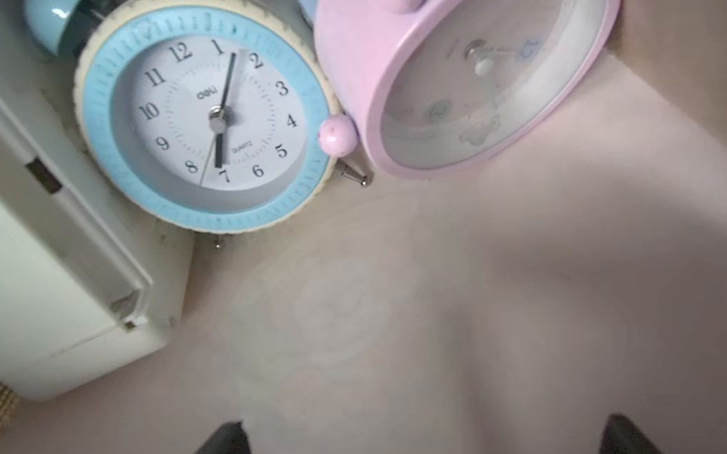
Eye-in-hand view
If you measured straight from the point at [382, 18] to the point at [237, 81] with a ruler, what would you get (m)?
0.070
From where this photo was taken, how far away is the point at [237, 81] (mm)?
161
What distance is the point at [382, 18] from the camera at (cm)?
10.8
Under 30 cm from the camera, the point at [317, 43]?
Yep.
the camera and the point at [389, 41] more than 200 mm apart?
Nope.
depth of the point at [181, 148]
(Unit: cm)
17.7
